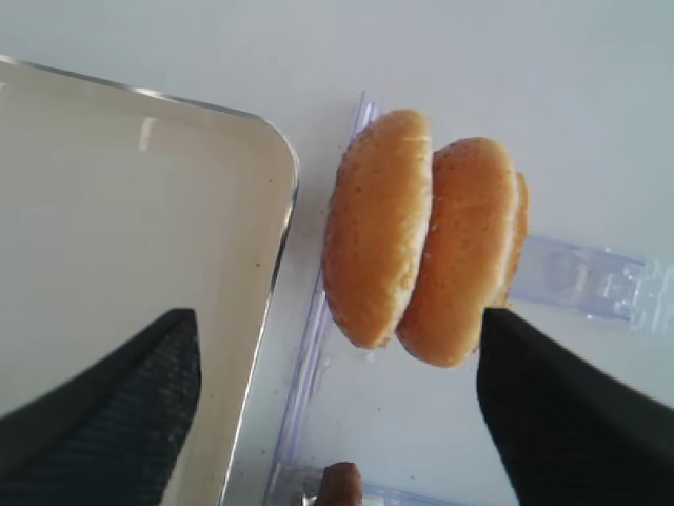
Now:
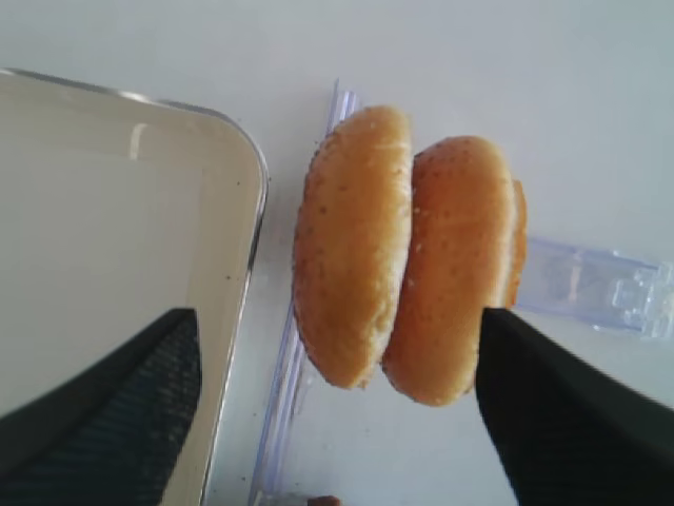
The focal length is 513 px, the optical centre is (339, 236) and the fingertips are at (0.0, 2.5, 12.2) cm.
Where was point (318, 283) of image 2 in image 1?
[352, 248]
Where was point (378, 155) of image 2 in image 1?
[405, 145]
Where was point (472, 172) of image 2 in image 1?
[481, 164]
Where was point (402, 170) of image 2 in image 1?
[425, 157]
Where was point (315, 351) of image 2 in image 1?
[344, 310]
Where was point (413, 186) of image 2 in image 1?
[433, 171]
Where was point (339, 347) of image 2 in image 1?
[367, 303]
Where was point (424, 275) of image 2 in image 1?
[439, 249]
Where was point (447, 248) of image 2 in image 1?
[459, 226]
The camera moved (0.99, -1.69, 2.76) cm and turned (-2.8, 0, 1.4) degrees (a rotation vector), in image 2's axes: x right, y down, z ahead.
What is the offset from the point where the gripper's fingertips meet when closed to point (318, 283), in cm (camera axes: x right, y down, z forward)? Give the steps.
Same point in image 1: (352, 248)
Lens distortion: small
Without the rotation = (352, 248) rotated by (2.8, 0, -1.4) degrees = (352, 223)
Disparity in y = 223 − 283 = -60 px
Pixels from centre = 223 − 236 = -13 px
Depth = (focal length × move down − pixels from centre × move ahead) ÷ disparity = (513 × (-1.69) − (-13) × 2.76) ÷ (-60) = (-866.97 − (-35.88)) ÷ (-60) = -831.09 ÷ (-60) = 13.9 cm
Right of the camera = (x − centre x) × depth ÷ focal length = (318 − 339) × 13.9 ÷ 513 = -0.6 cm
Down from the camera = (y − centre y) × depth ÷ focal length = (283 − 236) × 13.9 ÷ 513 = 1.3 cm
Offset = (right, down, depth) − fingertips = (-0.6, 1.3, 13.9) − (0.0, 2.5, 12.2) = (-0.6, -1.2, 1.7) cm
Is that point where the fingertips would close? no
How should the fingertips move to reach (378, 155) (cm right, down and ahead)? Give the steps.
Same point in image 1: (405, 145)
Lens distortion: small
Without the rotation = (405, 145) rotated by (2.8, 0, -1.4) degrees = (403, 117)
Disparity in y = 117 − 155 = -38 px
Pixels from centre = 117 − 236 = -119 px
Depth = (focal length × move down − pixels from centre × move ahead) ÷ disparity = (513 × (-1.69) − (-119) × 2.76) ÷ (-38) = (-866.97 − (-328.44)) ÷ (-38) = -538.53 ÷ (-38) = 14.2 cm
Right of the camera = (x − centre x) × depth ÷ focal length = (378 − 339) × 14.2 ÷ 513 = 1.1 cm
Down from the camera = (y − centre y) × depth ÷ focal length = (155 − 236) × 14.2 ÷ 513 = -2.2 cm
Offset = (right, down, depth) − fingertips = (1.1, -2.2, 14.2) − (0.0, 2.5, 12.2) = (1.1, -4.7, 2.0) cm
Is that point where the fingertips would close? no
